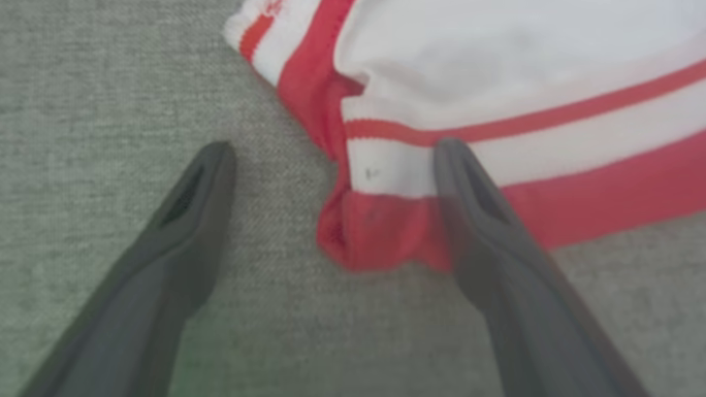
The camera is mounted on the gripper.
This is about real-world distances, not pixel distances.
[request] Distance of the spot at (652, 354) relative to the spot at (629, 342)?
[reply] The real-world distance between the spot at (629, 342) and the spot at (652, 354) is approximately 0.006 metres.
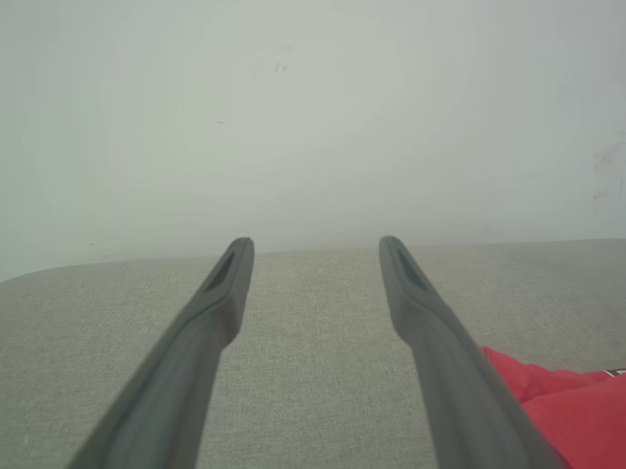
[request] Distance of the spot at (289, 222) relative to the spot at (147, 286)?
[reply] The real-world distance between the spot at (147, 286) and the spot at (289, 222) is approximately 0.313 metres.
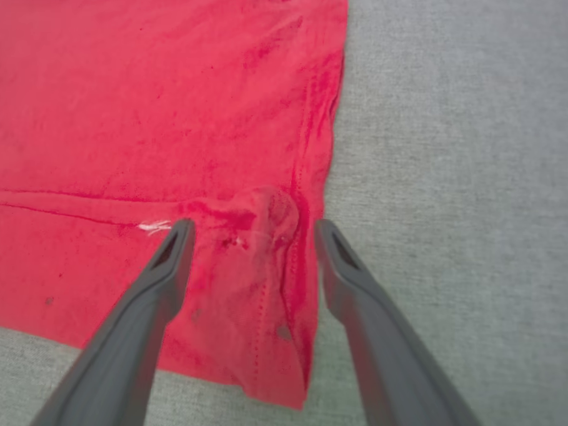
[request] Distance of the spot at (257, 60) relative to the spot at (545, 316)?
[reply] The real-world distance between the spot at (545, 316) and the spot at (257, 60) is approximately 0.187 metres.
